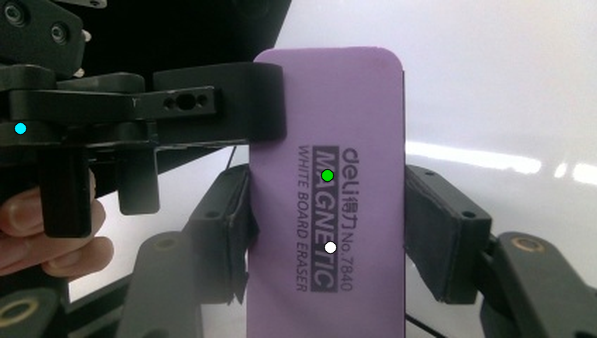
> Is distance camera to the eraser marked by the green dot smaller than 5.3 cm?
no
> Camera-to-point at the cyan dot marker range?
8.0 cm
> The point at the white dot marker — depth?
8.5 cm
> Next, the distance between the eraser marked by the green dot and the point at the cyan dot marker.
8.2 cm
